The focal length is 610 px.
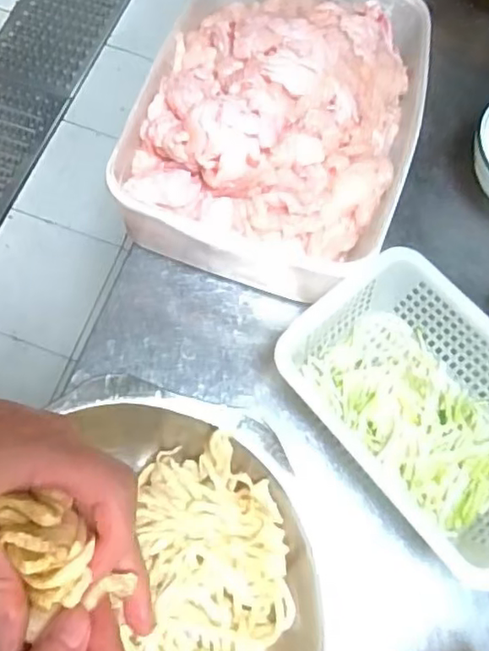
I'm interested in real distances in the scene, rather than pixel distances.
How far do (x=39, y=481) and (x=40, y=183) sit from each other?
1358 mm

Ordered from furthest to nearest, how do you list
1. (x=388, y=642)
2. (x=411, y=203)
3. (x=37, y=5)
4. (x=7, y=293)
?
1. (x=37, y=5)
2. (x=7, y=293)
3. (x=411, y=203)
4. (x=388, y=642)

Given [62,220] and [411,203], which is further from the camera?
[62,220]

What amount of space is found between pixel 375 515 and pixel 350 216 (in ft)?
0.926

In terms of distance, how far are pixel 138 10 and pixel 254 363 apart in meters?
1.461

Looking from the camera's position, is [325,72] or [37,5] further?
[37,5]

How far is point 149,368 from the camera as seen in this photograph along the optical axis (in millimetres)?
620

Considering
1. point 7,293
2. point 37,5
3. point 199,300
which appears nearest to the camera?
point 199,300

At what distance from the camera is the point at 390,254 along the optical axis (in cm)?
59.6

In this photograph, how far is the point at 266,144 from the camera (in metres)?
0.588

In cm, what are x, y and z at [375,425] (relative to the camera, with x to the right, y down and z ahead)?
(12.0, 8.9, 60.6)

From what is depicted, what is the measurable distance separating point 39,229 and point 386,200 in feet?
3.523

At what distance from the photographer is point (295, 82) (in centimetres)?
59.8

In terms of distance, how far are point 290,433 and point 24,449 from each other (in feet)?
1.253

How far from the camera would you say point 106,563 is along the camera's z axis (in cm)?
27.7

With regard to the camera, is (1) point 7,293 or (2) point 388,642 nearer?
(2) point 388,642

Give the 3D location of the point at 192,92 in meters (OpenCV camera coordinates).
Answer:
(-0.053, -0.237, 0.596)

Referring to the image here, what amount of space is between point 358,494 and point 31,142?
1.308 metres

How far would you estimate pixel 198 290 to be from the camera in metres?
0.651

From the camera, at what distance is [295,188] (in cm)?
60.3

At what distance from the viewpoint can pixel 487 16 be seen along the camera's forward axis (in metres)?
0.822

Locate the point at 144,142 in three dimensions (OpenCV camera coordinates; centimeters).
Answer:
(-10.4, -19.1, 61.4)

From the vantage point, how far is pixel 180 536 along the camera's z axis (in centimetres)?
54.7
